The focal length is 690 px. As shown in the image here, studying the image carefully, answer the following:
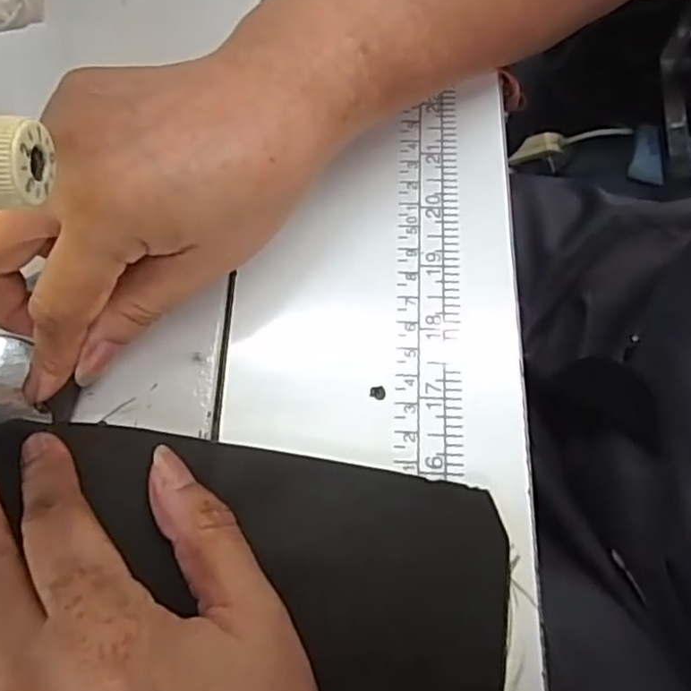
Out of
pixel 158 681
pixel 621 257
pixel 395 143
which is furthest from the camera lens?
pixel 621 257

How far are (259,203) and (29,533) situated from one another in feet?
0.38

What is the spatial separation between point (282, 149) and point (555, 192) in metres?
0.32

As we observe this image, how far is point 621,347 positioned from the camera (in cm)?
39.1

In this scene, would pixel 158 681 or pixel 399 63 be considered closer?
pixel 158 681

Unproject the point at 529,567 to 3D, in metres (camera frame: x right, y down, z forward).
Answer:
(0.057, 0.067, 0.230)

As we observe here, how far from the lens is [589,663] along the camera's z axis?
33.1 cm

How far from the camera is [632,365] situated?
1.224 ft

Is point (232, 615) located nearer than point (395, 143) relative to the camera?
Yes

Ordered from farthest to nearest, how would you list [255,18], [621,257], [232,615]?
[621,257], [255,18], [232,615]

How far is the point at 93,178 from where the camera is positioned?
19.3cm

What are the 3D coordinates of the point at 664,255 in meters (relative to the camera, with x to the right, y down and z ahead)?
(0.200, -0.061, 0.439)

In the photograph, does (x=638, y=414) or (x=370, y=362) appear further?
(x=638, y=414)

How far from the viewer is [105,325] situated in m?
0.23

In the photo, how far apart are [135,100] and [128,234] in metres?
0.05

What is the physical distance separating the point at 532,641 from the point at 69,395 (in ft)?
0.56

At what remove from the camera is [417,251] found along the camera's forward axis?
26.3cm

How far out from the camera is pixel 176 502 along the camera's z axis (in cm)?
21.9

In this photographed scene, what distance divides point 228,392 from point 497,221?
12.0cm

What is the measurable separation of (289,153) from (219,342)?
7.6cm

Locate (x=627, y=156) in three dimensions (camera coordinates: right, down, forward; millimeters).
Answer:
(451, -315, 1097)

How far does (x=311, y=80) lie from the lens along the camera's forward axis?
0.22 meters

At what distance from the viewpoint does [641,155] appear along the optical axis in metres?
1.09
